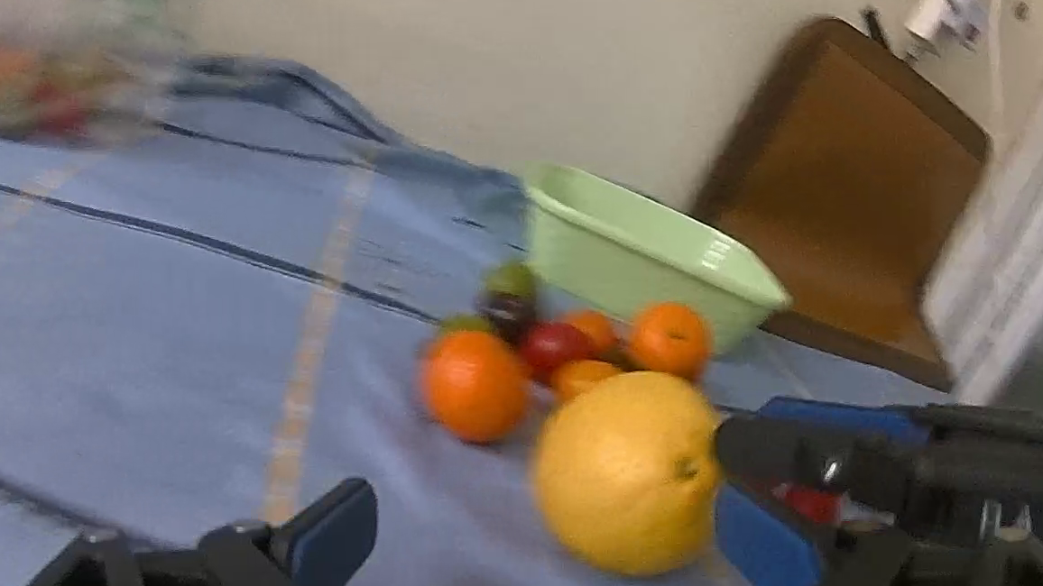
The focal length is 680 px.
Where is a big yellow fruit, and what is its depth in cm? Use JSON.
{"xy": [627, 476], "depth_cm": 18.2}
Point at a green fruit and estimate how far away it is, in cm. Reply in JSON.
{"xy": [512, 277], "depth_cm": 32.7}
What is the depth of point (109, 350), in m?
0.189
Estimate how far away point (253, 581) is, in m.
0.076
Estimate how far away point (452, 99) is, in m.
0.497
